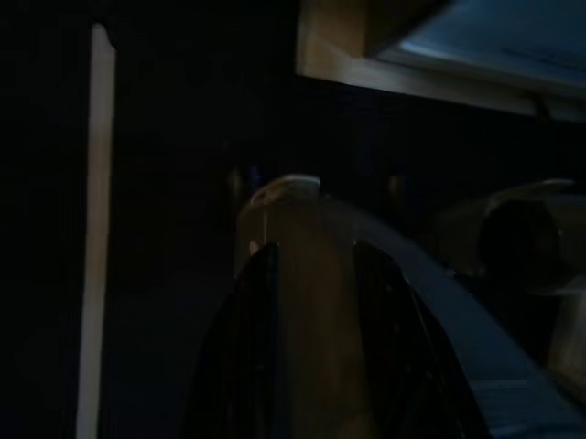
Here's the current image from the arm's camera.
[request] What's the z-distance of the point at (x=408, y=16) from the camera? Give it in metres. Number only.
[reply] 0.478
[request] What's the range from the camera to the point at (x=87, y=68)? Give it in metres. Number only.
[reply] 0.540
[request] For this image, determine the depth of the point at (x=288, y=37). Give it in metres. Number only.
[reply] 0.600
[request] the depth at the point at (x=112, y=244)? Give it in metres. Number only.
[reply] 0.588
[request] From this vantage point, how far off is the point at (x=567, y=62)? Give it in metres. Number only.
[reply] 0.547
